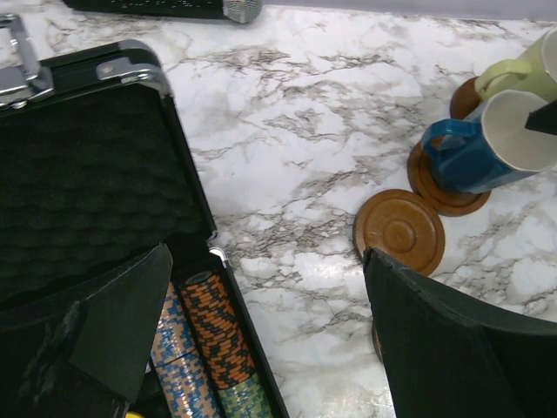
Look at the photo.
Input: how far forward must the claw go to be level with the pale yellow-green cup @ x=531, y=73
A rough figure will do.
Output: 25 cm
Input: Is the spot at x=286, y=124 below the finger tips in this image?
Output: no
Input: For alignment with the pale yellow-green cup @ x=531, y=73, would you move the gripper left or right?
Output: right
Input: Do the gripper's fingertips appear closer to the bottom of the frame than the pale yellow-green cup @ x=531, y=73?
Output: yes
